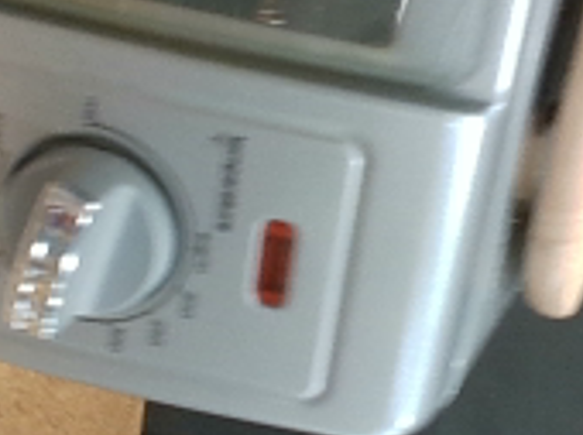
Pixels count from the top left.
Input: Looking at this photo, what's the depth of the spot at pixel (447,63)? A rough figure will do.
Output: It's 20 cm away.
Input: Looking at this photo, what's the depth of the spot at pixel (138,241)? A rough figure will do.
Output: It's 21 cm away.
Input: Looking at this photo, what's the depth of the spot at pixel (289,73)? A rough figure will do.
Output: It's 20 cm away.
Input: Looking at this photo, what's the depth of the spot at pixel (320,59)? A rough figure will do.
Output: It's 20 cm away.
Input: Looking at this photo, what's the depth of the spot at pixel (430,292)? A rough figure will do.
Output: It's 21 cm away.
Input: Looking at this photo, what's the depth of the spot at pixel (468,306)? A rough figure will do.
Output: It's 23 cm away.
